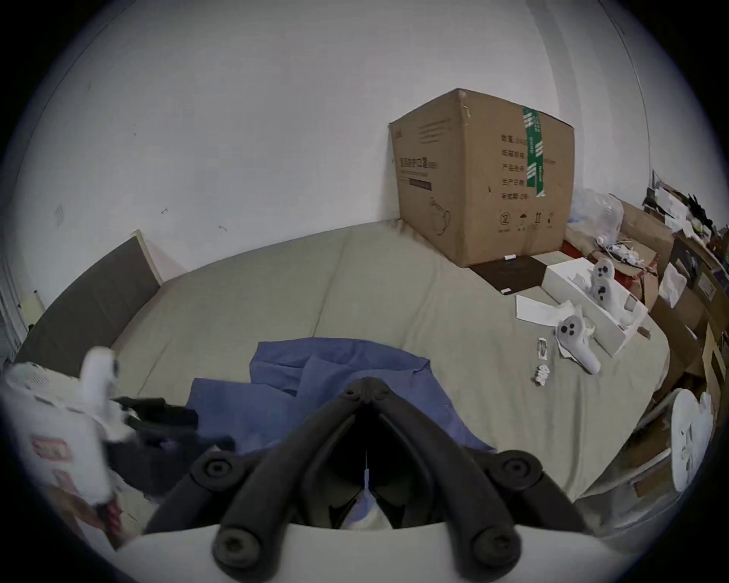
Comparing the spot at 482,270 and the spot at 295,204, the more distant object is the spot at 295,204.
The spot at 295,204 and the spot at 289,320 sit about 27.7 inches from each other.
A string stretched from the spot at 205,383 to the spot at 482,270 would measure 29.1 inches.
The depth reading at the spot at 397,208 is 41.8 inches.
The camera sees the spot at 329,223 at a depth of 41.1 inches.
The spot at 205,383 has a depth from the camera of 13.5 inches.
